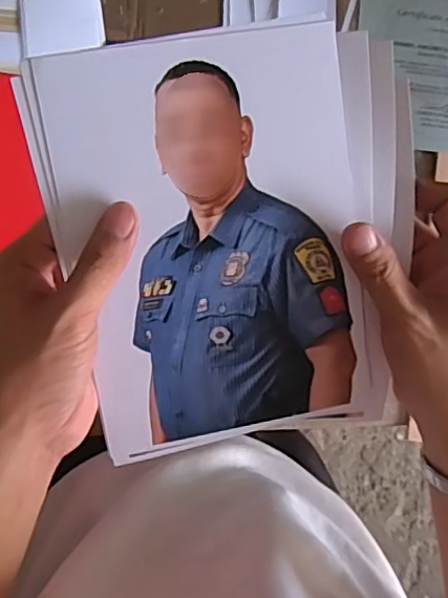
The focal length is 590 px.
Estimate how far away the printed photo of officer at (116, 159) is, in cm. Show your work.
Endpoints: (203, 30), (267, 430)
Physical size: about 20.9 cm
Size in the image = sqrt((267 - 203)^2 + (430 - 30)^2) = 405 px
Depth = focal length * physical size / size in the image = 590 * 20.9 / 405 = 30.4 cm
